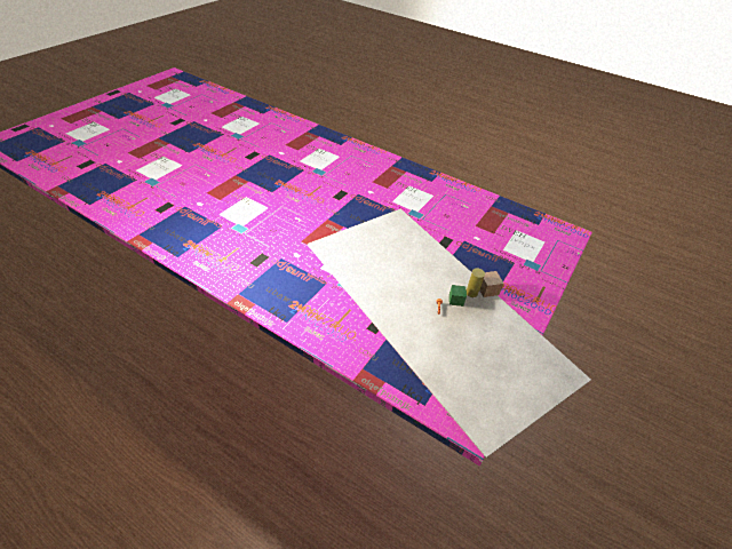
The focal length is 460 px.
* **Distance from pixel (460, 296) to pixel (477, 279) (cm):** 5.5 centimetres
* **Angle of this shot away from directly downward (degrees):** 45°
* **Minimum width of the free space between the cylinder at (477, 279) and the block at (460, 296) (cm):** 1.0 centimetres
